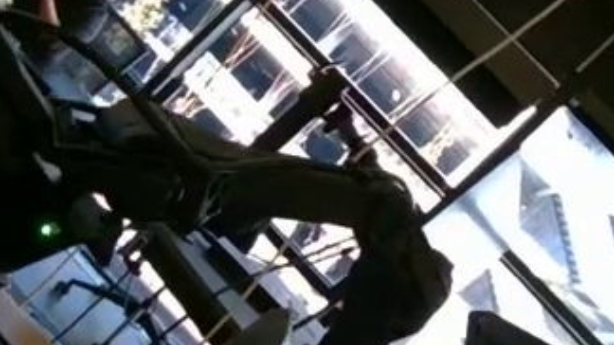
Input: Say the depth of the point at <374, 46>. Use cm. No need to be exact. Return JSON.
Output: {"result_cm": 349}
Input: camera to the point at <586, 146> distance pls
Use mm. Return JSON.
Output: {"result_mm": 3303}
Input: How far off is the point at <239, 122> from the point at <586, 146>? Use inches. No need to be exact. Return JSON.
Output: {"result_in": 75}
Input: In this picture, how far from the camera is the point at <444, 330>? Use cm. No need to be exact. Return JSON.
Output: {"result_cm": 332}
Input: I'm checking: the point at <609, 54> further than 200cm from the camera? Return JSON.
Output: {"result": true}
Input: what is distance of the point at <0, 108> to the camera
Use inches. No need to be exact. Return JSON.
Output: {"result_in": 12}
